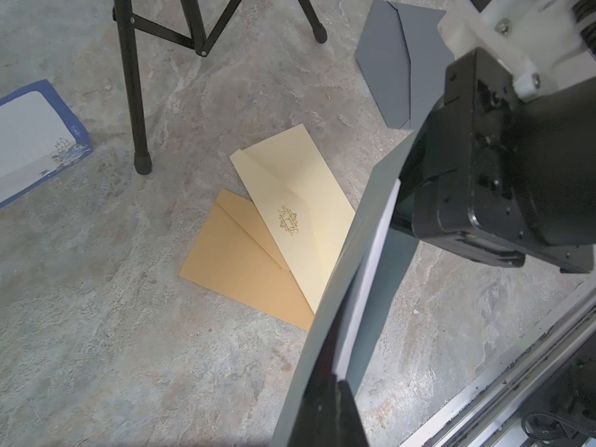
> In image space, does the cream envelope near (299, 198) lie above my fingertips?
Yes.
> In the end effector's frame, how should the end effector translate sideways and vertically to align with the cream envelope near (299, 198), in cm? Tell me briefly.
You'd move 4.1 centimetres to the left and 6.9 centimetres down.
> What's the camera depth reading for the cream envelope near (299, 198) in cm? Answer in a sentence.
Along the camera's viewing axis, the cream envelope near (299, 198) is 39.2 centimetres out.
